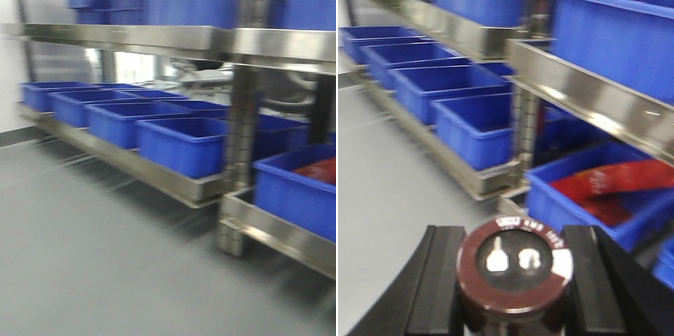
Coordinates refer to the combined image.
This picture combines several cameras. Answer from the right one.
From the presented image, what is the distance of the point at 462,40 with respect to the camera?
3.436 feet

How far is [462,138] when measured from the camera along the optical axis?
1326 mm

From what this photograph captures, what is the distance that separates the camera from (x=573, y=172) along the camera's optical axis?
127.8 cm

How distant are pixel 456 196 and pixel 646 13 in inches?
49.20

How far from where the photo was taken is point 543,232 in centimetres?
11.1

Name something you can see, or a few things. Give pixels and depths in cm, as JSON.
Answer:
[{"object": "shelf rail", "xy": [618, 105], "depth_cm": 68.4}, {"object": "cylindrical capacitor", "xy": [517, 268], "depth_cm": 10.2}, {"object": "red packet", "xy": [618, 179], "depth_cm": 119.2}]

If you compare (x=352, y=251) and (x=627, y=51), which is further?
(x=352, y=251)

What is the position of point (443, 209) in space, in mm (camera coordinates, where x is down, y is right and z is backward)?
(193, -288, -1608)

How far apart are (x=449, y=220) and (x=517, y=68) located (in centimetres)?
85.2

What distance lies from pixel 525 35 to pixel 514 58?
141mm

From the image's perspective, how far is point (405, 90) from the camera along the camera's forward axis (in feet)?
5.32

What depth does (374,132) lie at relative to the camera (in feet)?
7.04

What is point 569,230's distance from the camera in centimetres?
11.4

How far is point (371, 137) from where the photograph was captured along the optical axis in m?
2.10

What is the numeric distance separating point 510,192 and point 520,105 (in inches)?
12.11

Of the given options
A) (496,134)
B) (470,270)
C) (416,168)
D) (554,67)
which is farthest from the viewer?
(416,168)

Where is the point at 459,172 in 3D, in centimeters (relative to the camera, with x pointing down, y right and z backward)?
(1.5, -18.5, -138.3)

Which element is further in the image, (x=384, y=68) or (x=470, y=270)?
(x=384, y=68)
